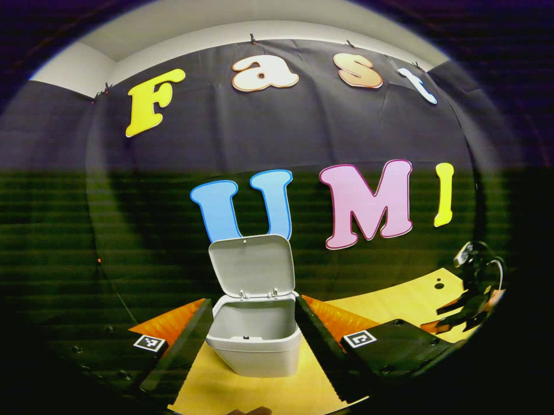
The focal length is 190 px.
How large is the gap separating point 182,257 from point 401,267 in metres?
0.884

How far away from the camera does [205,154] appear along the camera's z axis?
0.521 meters

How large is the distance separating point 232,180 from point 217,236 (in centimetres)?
20.6

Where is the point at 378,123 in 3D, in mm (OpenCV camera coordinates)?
(371, -334, 521)

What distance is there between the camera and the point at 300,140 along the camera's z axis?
53.2 centimetres

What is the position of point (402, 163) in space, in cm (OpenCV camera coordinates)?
(45.6, -17.8, 53.3)

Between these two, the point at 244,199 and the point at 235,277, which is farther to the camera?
the point at 244,199

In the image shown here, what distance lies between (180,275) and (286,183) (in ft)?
1.753

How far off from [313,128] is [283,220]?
1.134 feet

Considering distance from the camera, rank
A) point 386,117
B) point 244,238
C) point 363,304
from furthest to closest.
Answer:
point 363,304, point 386,117, point 244,238

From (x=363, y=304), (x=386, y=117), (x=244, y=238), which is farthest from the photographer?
(x=363, y=304)

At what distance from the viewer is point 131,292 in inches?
19.75

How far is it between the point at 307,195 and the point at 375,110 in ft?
1.471

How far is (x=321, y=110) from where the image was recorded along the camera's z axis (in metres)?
0.516

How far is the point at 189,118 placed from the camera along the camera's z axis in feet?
1.629

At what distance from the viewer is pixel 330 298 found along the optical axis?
0.666m

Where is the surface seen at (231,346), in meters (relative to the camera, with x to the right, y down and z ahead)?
(-0.078, 0.321, 0.263)

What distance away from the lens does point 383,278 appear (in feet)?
2.086

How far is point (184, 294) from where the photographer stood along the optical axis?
58.4 cm

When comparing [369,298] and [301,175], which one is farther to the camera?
[369,298]

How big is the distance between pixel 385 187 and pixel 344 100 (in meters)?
0.362

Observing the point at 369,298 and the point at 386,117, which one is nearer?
the point at 386,117

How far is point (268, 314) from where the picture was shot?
44.9 centimetres
